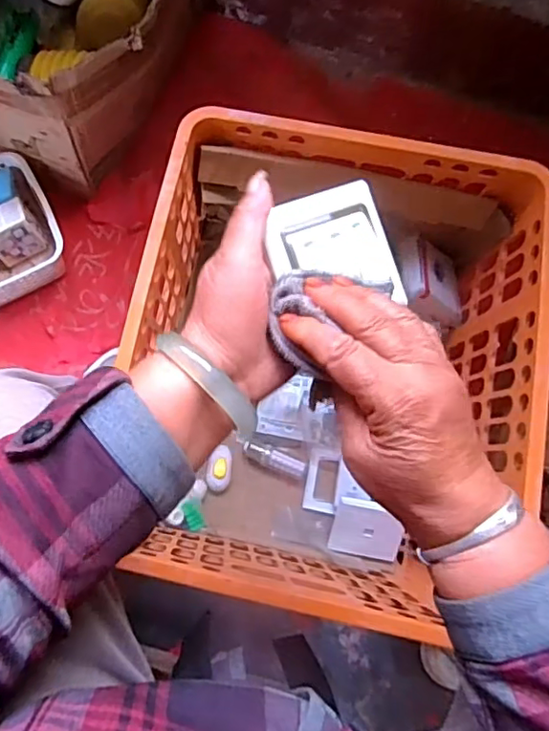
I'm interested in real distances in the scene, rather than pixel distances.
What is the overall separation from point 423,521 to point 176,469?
125mm

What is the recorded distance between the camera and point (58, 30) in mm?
712

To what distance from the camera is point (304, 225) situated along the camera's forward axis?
0.35 meters

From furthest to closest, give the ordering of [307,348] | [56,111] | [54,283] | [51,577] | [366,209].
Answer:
1. [54,283]
2. [56,111]
3. [366,209]
4. [307,348]
5. [51,577]

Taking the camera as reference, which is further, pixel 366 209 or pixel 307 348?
pixel 366 209

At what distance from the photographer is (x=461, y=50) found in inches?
35.68

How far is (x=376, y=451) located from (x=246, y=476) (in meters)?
0.51

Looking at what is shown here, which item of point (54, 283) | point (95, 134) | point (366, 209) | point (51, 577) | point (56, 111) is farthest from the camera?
point (54, 283)

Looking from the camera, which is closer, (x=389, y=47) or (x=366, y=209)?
(x=366, y=209)

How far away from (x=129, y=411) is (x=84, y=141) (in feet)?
1.85

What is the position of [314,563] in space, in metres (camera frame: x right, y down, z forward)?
(0.042, 0.229, 0.694)

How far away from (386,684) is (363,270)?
640mm

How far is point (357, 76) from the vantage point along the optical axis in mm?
930

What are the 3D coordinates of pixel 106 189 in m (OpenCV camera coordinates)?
(-0.265, -0.278, 0.845)

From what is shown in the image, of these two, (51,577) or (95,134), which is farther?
(95,134)

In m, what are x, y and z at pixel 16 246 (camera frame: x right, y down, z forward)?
(-0.371, -0.172, 0.762)

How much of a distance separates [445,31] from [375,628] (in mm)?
861

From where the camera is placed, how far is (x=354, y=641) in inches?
30.89

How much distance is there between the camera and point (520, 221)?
0.64 meters

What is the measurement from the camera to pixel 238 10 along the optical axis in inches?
35.47

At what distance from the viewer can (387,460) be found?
290mm

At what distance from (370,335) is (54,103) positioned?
0.54 meters

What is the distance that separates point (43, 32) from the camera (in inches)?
27.57
